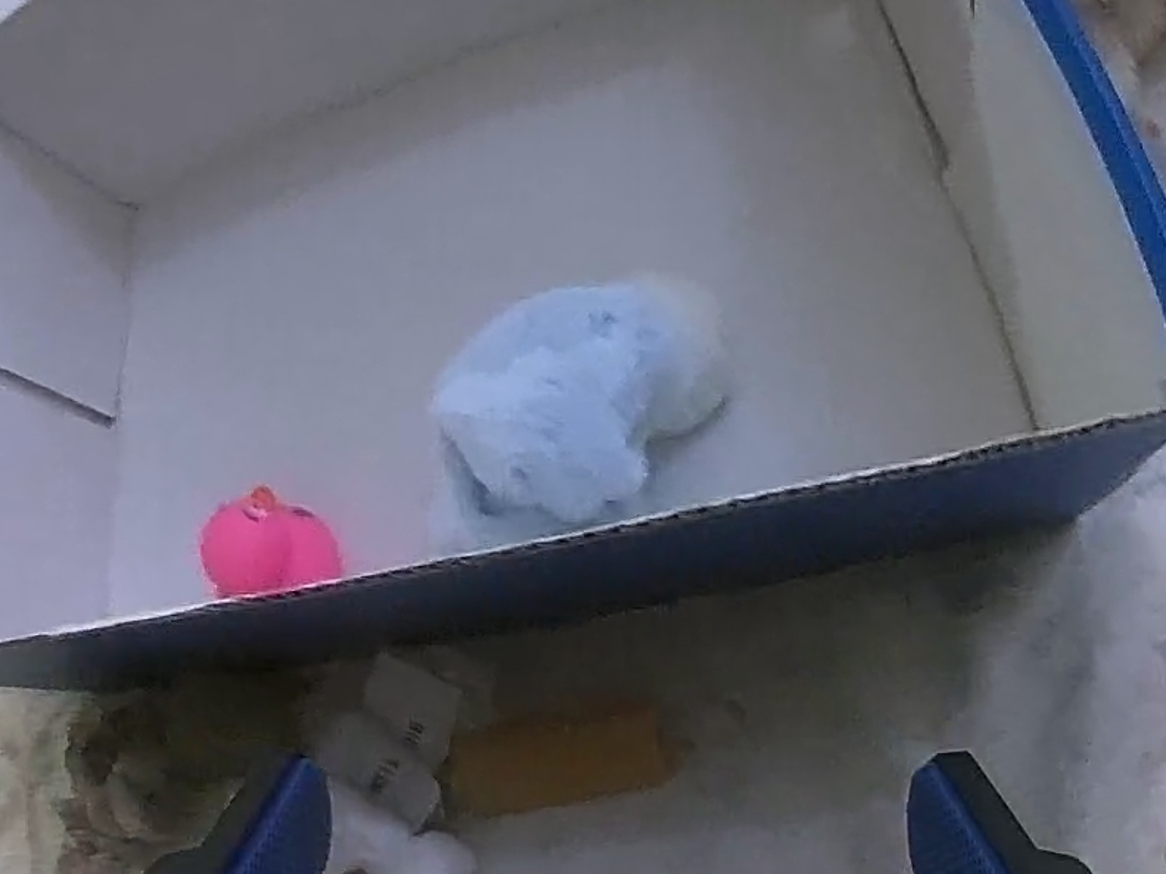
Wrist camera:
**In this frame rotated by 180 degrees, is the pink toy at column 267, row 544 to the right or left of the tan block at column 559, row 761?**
Right.

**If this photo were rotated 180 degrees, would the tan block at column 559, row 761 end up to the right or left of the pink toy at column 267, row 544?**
Left.

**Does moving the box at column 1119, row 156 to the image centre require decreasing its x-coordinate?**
Yes.

